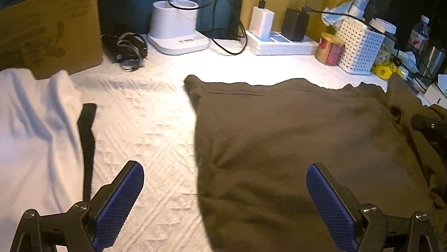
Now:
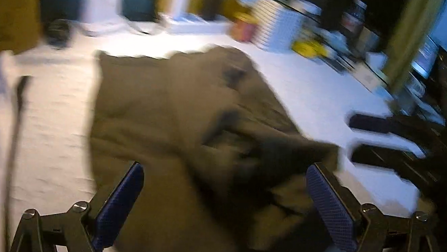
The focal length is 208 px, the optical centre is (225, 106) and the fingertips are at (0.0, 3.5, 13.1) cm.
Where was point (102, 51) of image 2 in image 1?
[193, 76]
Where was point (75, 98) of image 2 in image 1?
[164, 138]
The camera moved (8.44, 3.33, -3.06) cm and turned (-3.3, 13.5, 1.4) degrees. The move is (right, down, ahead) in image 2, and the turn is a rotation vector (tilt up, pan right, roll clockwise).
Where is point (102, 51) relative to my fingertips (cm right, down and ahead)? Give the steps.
In image 1: (193, 76)
Lens distortion: too large to triangulate
Depth: about 27.5 cm
Right of the camera: about -19.2 cm
Down from the camera: about -8.5 cm
Offset = (right, down, depth) - fingertips = (-19.2, -8.5, 27.5) - (0.0, 3.5, 13.1) = (-19.2, -12.0, 14.4) cm
Is that point where the fingertips would close? no
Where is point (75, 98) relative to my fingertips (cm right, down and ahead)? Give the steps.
In image 1: (164, 138)
Lens distortion: too large to triangulate
Depth: about 21.2 cm
Right of the camera: about -18.8 cm
Down from the camera: about -1.0 cm
Offset = (right, down, depth) - fingertips = (-18.8, -1.0, 21.2) - (0.0, 3.5, 13.1) = (-18.8, -4.5, 8.1) cm
Is that point where the fingertips would close? no
